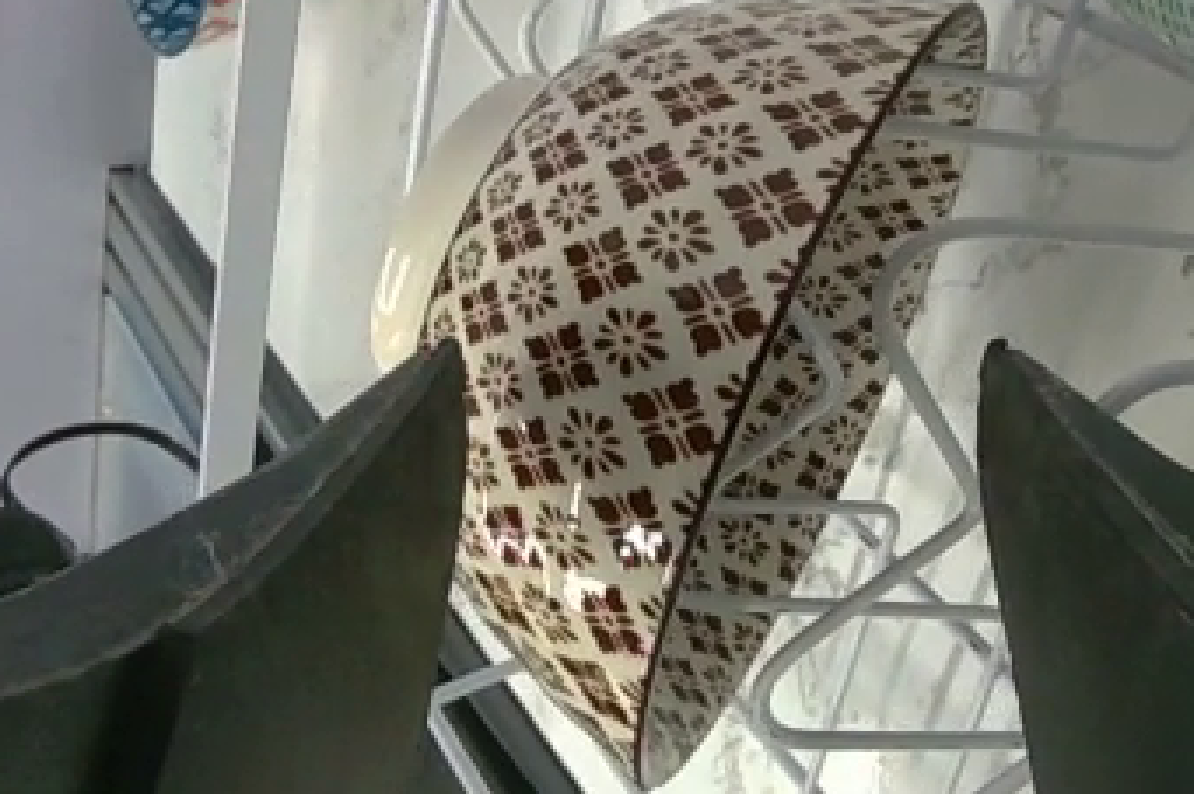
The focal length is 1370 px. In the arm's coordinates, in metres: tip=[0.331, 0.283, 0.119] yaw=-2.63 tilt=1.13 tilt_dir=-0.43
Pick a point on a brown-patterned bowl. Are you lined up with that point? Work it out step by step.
Brown-patterned bowl: at (702, 190)
Where the gripper would land if lowered vertically: (722, 387)
Error right in the picture: about -0.004 m
Error up in the picture: about 0.021 m
Picture right, in the arm's axes = (cos(yaw), sin(yaw)) = (cos(-2.63), sin(-2.63)) = (-0.872, -0.490)
Picture up, in the arm's axes = (-sin(yaw), cos(yaw)) = (0.490, -0.872)
Move = error right * picture right + error up * picture up = -0.004 * (-0.872, -0.490) + 0.021 * (0.490, -0.872) = (0.014, -0.016) m
Goal = tip + move = (0.331, 0.283) + (0.014, -0.016) = (0.345, 0.267) m
Length of the move = sqrt(0.014^2 + (-0.016)^2) = 0.021 m
Lined up (within 0.02 m)? 0.021 >= 0.02, so no
